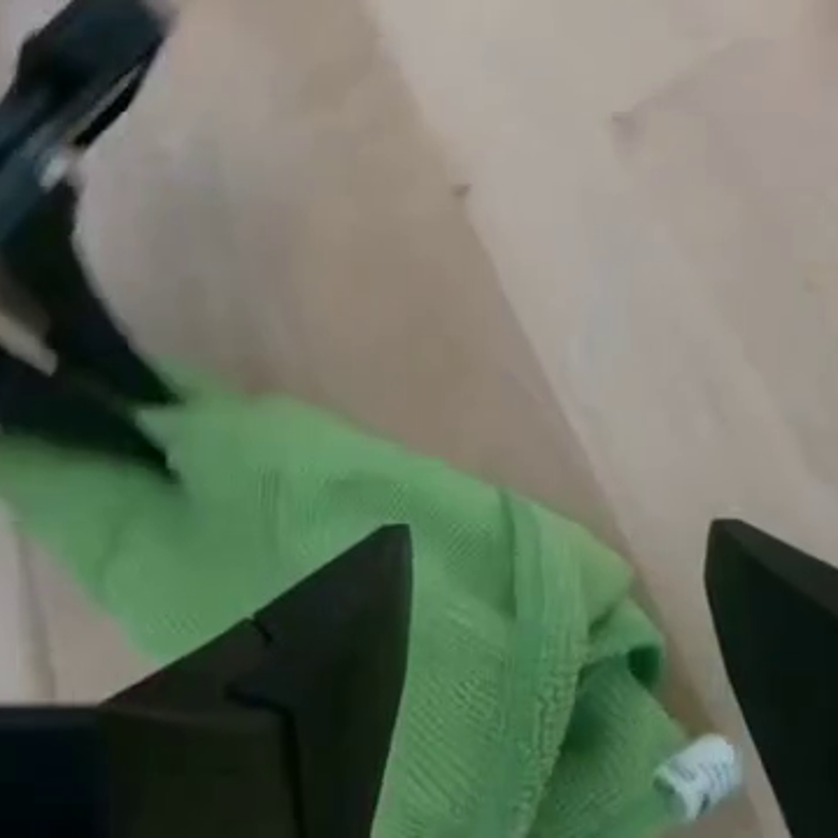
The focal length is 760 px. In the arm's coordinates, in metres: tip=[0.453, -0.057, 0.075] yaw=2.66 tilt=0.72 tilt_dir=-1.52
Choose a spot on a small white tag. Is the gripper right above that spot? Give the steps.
Small white tag: pixel (697, 776)
Going straight down, the gripper lands at: (666, 579)
Gap right in the image ≈ 0.006 m
Gap up in the image ≈ -0.042 m
Image right, in the arm's axes = (cos(yaw), sin(yaw)) = (cos(2.66), sin(2.66)) = (-0.886, 0.463)
Image up, in the arm's axes = (-sin(yaw), cos(yaw)) = (-0.463, -0.886)
Move = gap right · image right + gap up · image up = 0.006 · (-0.886, 0.463) + (-0.042) · (-0.463, -0.886) = (0.014, 0.040) m
Target = tip + move = (0.453, -0.057) + (0.014, 0.040) = (0.467, -0.017) m
Length of the move = √(0.014² + 0.040²) = 0.042 m
Lined up (within 0.02 m)? 0.042 ≥ 0.02, so no
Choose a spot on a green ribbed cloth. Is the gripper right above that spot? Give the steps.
Green ribbed cloth: pixel (536, 734)
Going straight down, the gripper lands at: (666, 579)
Gap right in the image ≈ -0.025 m
Gap up in the image ≈ -0.034 m
Image right, in the arm's axes = (cos(yaw), sin(yaw)) = (cos(2.66), sin(2.66)) = (-0.886, 0.463)
Image up, in the arm's axes = (-sin(yaw), cos(yaw)) = (-0.463, -0.886)
Move = gap right · image right + gap up · image up = -0.025 · (-0.886, 0.463) + (-0.034) · (-0.463, -0.886) = (0.038, 0.019) m
Target = tip + move = (0.453, -0.057) + (0.038, 0.019) = (0.491, -0.038) m
Length of the move = √(0.038² + 0.019²) = 0.042 m
Lined up (within 0.02 m)? 0.042 ≥ 0.02, so no
